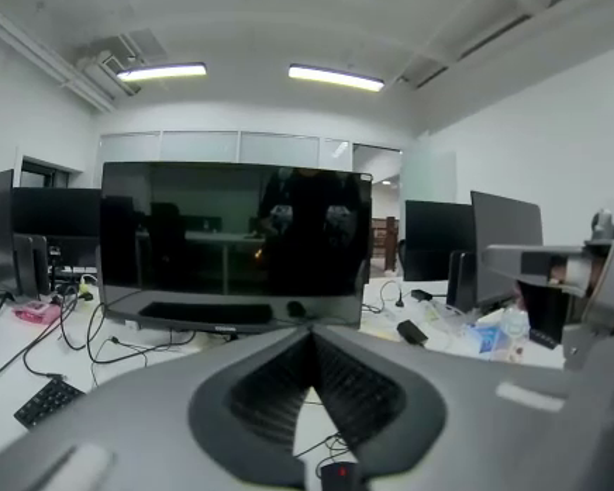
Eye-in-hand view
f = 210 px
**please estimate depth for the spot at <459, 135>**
224.2 centimeters

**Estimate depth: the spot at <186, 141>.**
245.1 centimeters

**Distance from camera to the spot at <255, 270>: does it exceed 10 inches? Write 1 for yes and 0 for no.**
1

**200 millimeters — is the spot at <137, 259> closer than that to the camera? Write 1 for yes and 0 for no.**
0

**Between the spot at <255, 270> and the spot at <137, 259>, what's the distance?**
25.9 centimeters

